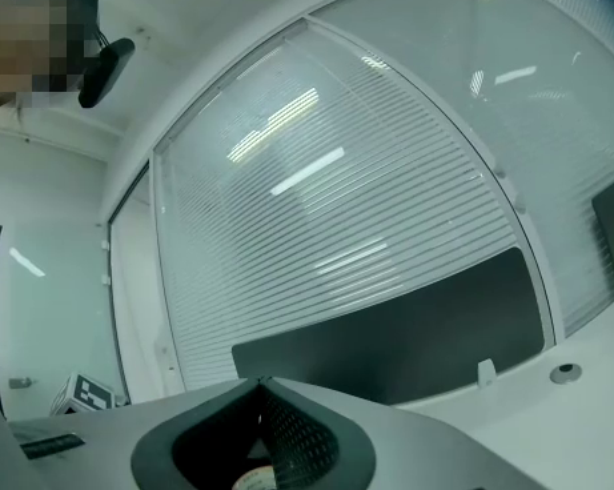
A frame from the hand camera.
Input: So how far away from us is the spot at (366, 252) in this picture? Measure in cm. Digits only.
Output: 47.8
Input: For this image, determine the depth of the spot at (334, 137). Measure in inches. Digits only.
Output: 22.2
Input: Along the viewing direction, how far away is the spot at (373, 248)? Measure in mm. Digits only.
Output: 475
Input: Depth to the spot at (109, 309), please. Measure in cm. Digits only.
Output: 93.9
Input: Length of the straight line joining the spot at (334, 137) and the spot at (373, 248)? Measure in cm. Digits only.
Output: 33.1
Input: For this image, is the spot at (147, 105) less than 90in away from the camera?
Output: yes
